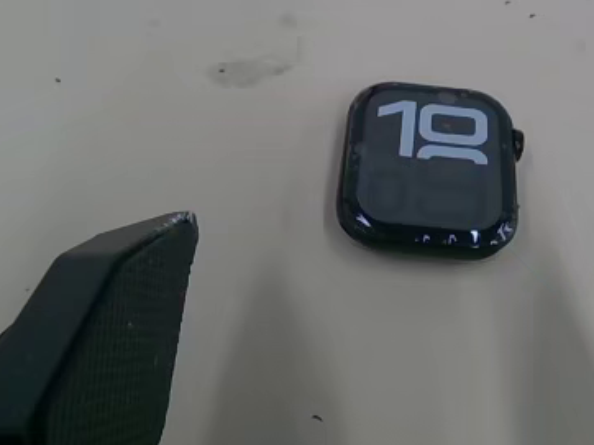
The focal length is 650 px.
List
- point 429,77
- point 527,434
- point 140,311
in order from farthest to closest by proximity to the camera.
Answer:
point 429,77
point 527,434
point 140,311

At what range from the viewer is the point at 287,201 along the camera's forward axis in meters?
0.127

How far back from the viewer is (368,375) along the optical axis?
11.1 cm

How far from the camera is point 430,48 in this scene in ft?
0.472

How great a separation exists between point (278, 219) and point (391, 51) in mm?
49

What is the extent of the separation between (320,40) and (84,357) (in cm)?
10.0

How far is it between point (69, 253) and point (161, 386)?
0.079ft

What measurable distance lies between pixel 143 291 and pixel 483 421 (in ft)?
0.198

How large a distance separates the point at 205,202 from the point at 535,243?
0.064 meters

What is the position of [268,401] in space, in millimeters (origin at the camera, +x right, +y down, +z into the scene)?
(-5, 29, 110)

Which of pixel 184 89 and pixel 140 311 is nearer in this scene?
pixel 140 311

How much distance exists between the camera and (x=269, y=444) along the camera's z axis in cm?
10.7

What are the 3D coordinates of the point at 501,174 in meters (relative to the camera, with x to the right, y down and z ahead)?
(0.039, -0.009, 0.122)

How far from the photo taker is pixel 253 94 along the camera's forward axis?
139mm

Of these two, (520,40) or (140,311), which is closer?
(140,311)

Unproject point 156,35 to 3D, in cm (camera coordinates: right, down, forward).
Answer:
(-3.2, -4.3, 14.8)

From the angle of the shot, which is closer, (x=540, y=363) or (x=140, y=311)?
(x=140, y=311)

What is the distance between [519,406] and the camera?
4.24 inches

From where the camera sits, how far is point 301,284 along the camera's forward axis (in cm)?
11.9

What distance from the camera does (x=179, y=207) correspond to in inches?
4.99

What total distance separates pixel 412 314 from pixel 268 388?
0.092ft

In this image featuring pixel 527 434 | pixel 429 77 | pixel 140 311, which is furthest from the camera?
pixel 429 77

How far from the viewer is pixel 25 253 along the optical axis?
0.123m
